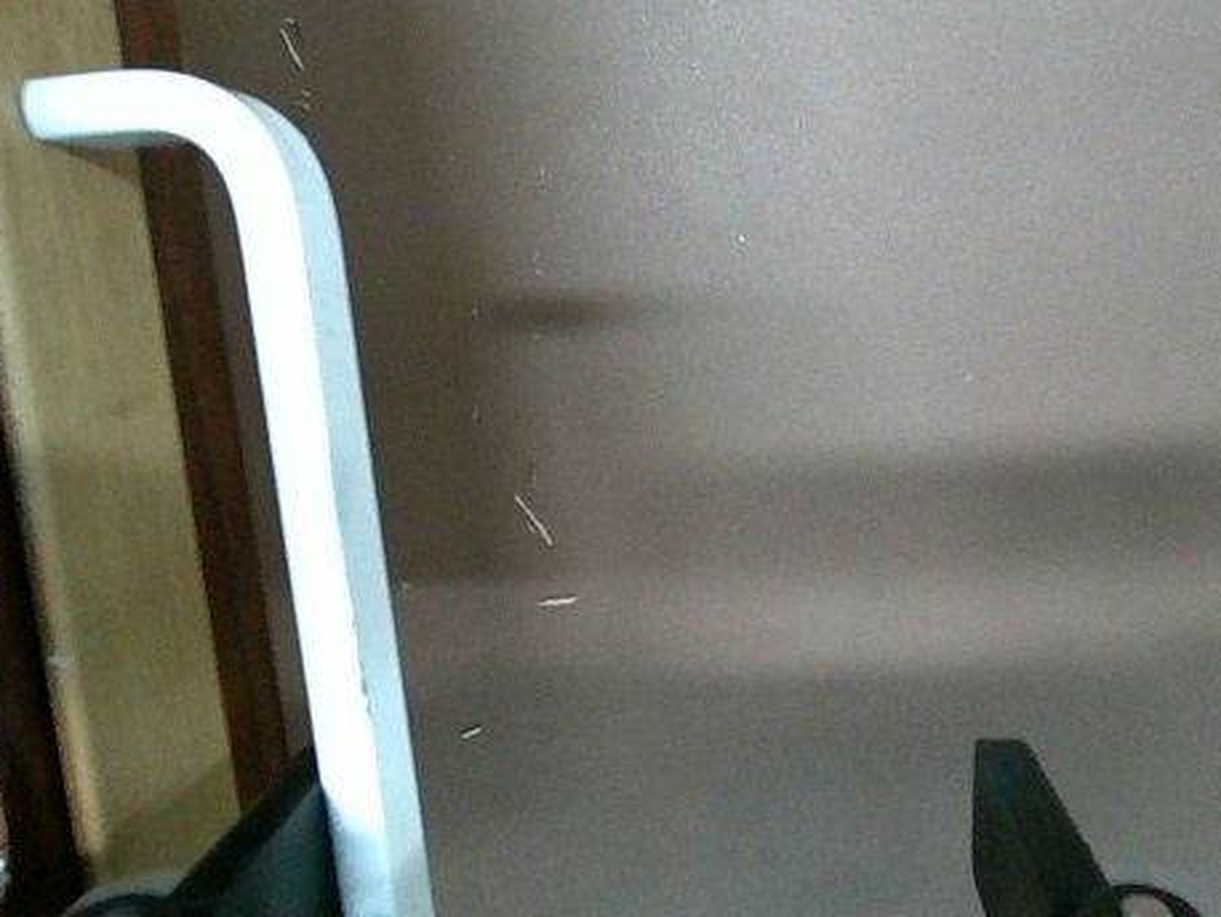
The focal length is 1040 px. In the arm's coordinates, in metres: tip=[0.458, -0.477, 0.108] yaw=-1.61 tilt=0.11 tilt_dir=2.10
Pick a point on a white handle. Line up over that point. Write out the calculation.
White handle: pixel (121, 107)
Going straight down, the gripper lands at: (739, 538)
Offset right in the image ~ -0.062 m
Offset up in the image ~ 0.101 m
Image right, in the arm's axes = (cos(yaw), sin(yaw)) = (cos(-1.61), sin(-1.61)) = (-0.039, -0.999)
Image up, in the arm's axes = (-sin(yaw), cos(yaw)) = (0.999, -0.039)
Move = offset right * image right + offset up * image up = -0.062 * (-0.039, -0.999) + 0.101 * (0.999, -0.039) = (0.103, 0.058) m
Target = tip + move = (0.458, -0.477) + (0.103, 0.058) = (0.561, -0.419) m
Distance to move = sqrt(0.103**2 + 0.058**2) = 0.118 m
Lined up to begin with (within 0.02 m)? 0.118 >= 0.02, so no
